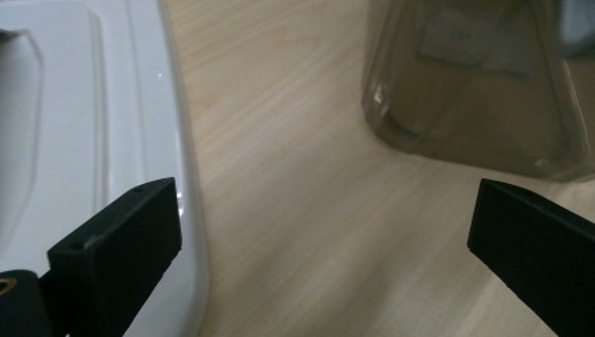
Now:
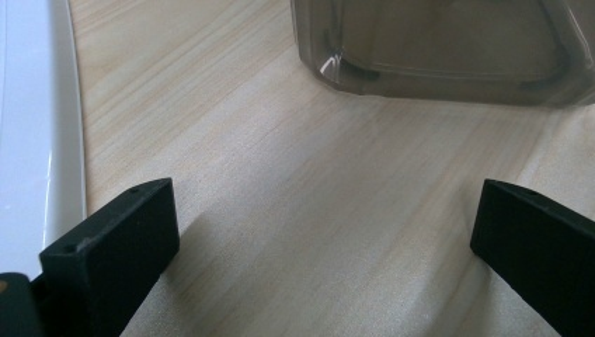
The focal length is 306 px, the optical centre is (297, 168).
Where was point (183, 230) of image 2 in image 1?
[272, 246]
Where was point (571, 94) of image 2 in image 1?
[567, 171]
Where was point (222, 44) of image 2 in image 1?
[299, 94]
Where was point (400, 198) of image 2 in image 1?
[432, 239]
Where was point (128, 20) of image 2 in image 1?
[222, 62]
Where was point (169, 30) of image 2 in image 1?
[256, 76]
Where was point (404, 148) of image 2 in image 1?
[438, 200]
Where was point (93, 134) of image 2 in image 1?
[200, 160]
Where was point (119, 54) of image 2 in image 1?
[217, 92]
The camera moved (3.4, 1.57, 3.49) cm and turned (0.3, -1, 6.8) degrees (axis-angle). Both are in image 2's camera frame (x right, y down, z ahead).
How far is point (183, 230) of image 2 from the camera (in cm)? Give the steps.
In image 1: (272, 246)
Lens distortion: small
Corrected for the turn = (272, 246) rotated by (-0.3, 1, -6.8) degrees = (287, 250)
Disparity in x = 287 − 183 = 104 px
Pixels from centre = 287 − 297 = -10 px
Depth = (focal length × move right − pixels from centre × move ahead) ÷ disparity = (306 × 3.4 − (-10) × 3.49) ÷ 104 = (1040.4 − (-34.9)) ÷ 104 = 1075.3 ÷ 104 = 10.3 cm
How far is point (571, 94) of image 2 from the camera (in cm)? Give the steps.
In image 1: (567, 171)
Lens distortion: small
Corrected for the turn = (567, 171) rotated by (-0.3, 1, -6.8) degrees = (575, 140)
Disparity in y = 140 − 94 = 46 px
Pixels from centre = 140 − 168 = -28 px
Depth = (focal length × move down − pixels from centre × move ahead) ÷ disparity = (306 × 1.57 − (-28) × 3.49) ÷ 46 = (480.42 − (-97.72)) ÷ 46 = 578.14 ÷ 46 = 12.6 cm
